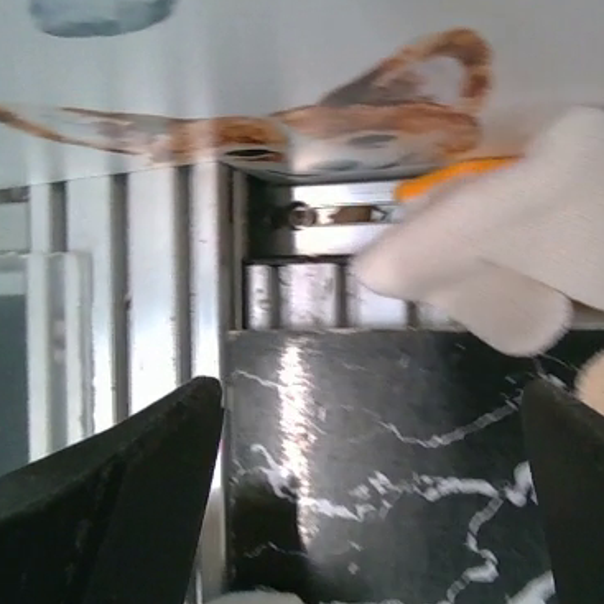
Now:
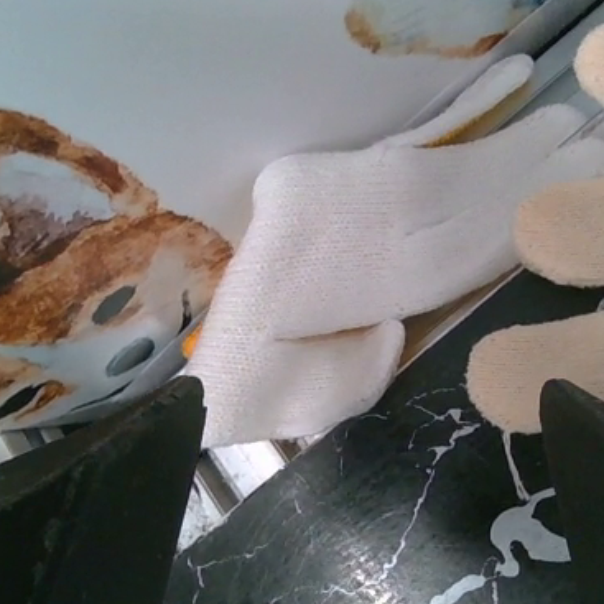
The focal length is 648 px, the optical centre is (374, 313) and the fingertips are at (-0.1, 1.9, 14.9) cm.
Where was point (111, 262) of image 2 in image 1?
[406, 122]
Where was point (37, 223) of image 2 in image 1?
[405, 88]
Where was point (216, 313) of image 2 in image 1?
[452, 211]
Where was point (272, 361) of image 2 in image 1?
[462, 268]
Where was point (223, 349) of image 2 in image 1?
[432, 241]
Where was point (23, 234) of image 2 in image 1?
[390, 89]
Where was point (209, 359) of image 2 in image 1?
[418, 240]
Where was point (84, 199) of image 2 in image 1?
[445, 91]
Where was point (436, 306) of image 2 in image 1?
[602, 309]
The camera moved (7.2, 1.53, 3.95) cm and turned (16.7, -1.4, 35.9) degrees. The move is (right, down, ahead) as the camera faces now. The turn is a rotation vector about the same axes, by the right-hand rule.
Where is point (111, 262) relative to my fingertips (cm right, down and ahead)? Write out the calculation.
Match in image 1: (406, 122)
Lens distortion: small
Without the rotation = (406, 122) rotated by (-16.7, 1.4, -35.9) degrees = (362, 316)
Disparity in x = 362 - 111 = 251 px
Pixels from centre = 362 - 374 = -12 px
Depth = (focal length * move right - pixels from centre * move ahead) / disparity = (648 * 7.2 - (-12) * 3.95) / 251 = (4665.6 - (-47.4)) / 251 = 4713 / 251 = 18.8 cm
Right of the camera = (x - centre x) * depth / focal length = (111 - 374) * 18.8 / 648 = -7.6 cm
Down from the camera = (y - centre y) * depth / focal length = (262 - 313) * 18.8 / 648 = -1.5 cm
Offset = (right, down, depth) - fingertips = (-7.6, -1.5, 18.8) - (-0.1, 1.9, 14.9) = (-7.5, -3.4, 3.9) cm
If I closed now, would that point be between the fingertips? no
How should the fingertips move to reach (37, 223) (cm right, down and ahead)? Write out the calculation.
Match in image 1: (405, 88)
Lens distortion: small
Without the rotation = (405, 88) rotated by (-16.7, 1.4, -35.9) degrees = (343, 292)
Disparity in x = 343 - 37 = 306 px
Pixels from centre = 343 - 374 = -31 px
Depth = (focal length * move right - pixels from centre * move ahead) / disparity = (648 * 7.2 - (-31) * 3.95) / 306 = (4665.6 - (-122.45)) / 306 = 4788.05 / 306 = 15.6 cm
Right of the camera = (x - centre x) * depth / focal length = (37 - 374) * 15.6 / 648 = -8.1 cm
Down from the camera = (y - centre y) * depth / focal length = (223 - 313) * 15.6 / 648 = -2.2 cm
Offset = (right, down, depth) - fingertips = (-8.1, -2.2, 15.6) - (-0.1, 1.9, 14.9) = (-8.0, -4.1, 0.7) cm
If I closed now, would that point be between the fingertips? no
